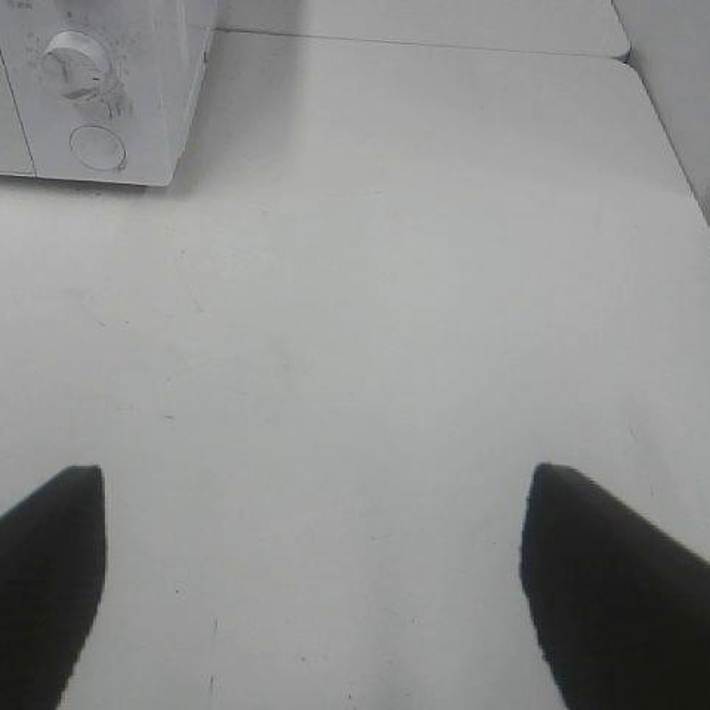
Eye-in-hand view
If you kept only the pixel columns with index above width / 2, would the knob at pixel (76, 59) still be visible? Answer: no
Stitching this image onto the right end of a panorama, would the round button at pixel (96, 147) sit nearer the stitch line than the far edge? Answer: yes
